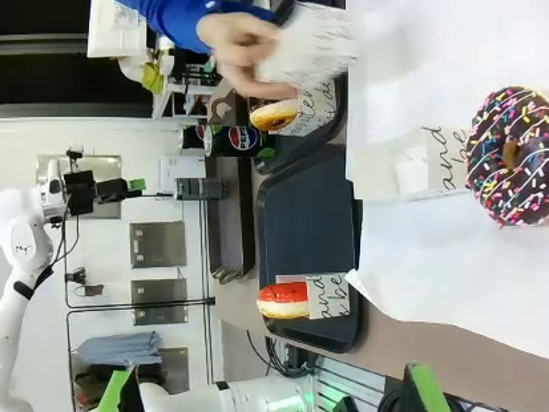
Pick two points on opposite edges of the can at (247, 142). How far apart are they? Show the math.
Real span ≈ 11.7 cm
Edge pixels: (205, 142), (273, 142)
Apparent span = 273 - 205 = 68 px
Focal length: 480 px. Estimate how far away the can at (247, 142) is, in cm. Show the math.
Depth = focal length · real span / apparent span = 480 · 11.7 / 68 = 82.6 cm
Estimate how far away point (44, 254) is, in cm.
90.3
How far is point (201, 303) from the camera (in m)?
4.40
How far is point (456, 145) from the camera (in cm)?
34.0
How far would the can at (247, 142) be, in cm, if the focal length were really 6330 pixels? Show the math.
Depth = focal length · real span / apparent span = 6330 · 11.7 / 68 = 1089.1 cm
